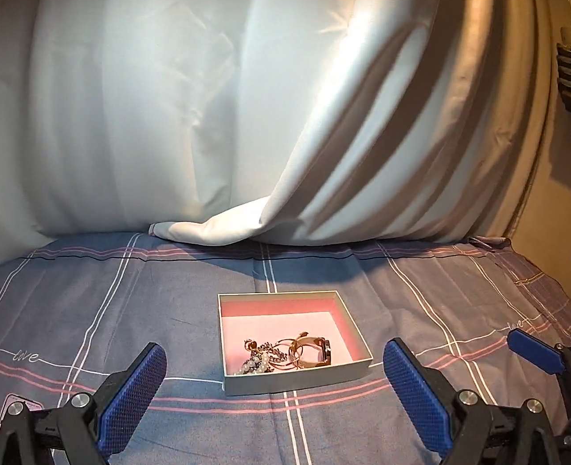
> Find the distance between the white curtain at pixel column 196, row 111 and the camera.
45.2 cm
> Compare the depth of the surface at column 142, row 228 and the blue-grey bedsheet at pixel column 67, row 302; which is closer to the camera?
the blue-grey bedsheet at pixel column 67, row 302
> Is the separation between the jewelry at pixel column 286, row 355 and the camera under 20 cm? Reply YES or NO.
NO
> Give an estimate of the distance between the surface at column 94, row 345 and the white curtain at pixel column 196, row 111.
43.2 cm
